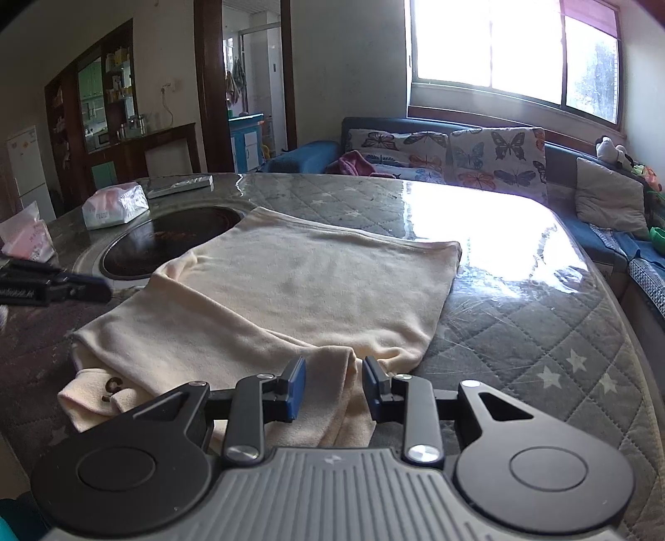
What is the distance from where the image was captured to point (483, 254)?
1.108ft

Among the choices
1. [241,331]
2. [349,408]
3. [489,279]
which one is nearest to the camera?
[349,408]

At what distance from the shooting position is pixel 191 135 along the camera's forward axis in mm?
2226

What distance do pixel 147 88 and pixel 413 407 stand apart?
3.263m

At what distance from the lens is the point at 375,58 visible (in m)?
1.602

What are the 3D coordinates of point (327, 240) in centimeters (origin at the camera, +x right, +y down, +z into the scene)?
(-0.6, -5.8, 36.9)

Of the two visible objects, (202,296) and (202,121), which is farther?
(202,121)

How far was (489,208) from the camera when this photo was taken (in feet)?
1.529

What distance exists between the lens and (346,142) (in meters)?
1.794

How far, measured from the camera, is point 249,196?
54.2 cm

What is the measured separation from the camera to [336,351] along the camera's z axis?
0.177 meters

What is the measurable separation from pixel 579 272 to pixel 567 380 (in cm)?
20.3

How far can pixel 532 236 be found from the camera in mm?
382

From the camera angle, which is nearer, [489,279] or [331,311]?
[331,311]

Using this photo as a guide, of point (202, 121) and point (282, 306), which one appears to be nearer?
point (282, 306)

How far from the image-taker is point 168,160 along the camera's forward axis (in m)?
2.378

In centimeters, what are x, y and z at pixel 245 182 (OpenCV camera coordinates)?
(-19.3, -23.6, 63.4)

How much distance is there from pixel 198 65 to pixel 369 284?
267.7cm

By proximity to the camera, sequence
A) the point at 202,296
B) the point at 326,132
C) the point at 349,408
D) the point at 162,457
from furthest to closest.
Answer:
the point at 326,132 > the point at 202,296 > the point at 349,408 > the point at 162,457

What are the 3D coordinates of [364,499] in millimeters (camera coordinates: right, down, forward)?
(5, 35, 43)

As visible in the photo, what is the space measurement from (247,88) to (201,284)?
4.464 meters

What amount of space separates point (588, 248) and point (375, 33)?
1.799 meters

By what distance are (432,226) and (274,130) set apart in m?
4.346
